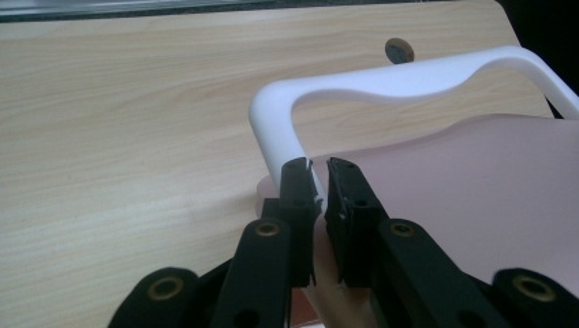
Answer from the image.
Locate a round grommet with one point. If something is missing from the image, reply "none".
(399, 48)
